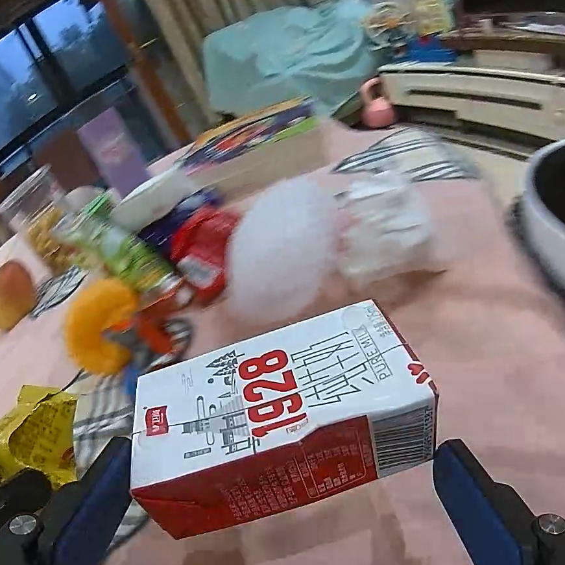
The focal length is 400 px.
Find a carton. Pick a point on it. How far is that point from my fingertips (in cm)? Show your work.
Where the fingertips would meet: at (287, 441), depth ~ 12.9 cm
Carton: at (282, 398), depth ~ 10.3 cm
Ahead = object depth - fingertip depth = 10.3 - 12.9 = -2.6 cm
Right of the fingertips ~ -0.2 cm
Down from the fingertips ~ -1.9 cm
Distance = sqrt(ahead**2 + right**2 + down**2) = sqrt((-2.6)**2 + (-0.2)**2 + (-1.9)**2) = 3.2 cm
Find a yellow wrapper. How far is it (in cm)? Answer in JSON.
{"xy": [28, 437], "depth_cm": 14.7}
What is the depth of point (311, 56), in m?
1.61
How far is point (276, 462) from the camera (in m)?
0.10
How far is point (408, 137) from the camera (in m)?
0.38
